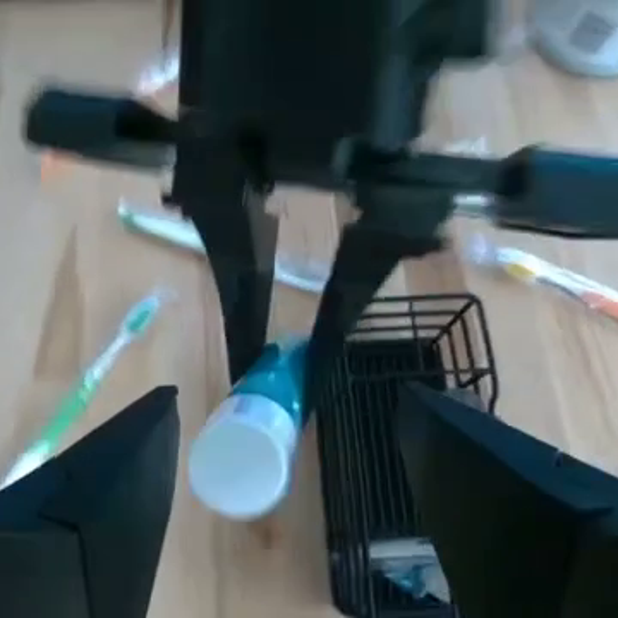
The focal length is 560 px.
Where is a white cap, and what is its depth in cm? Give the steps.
Location: (242, 447)
Edge pixels: (211, 509), (279, 408)
Apparent size = √((279 − 211)² + (509 − 408)²) = 122 px
Real size ≈ 2.6 cm
Depth = focal length × real size ÷ apparent size = 560 × 2.6 ÷ 122 = 11.9 cm
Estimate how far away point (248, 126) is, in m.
0.157
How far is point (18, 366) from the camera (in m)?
0.371
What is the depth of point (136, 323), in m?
0.372
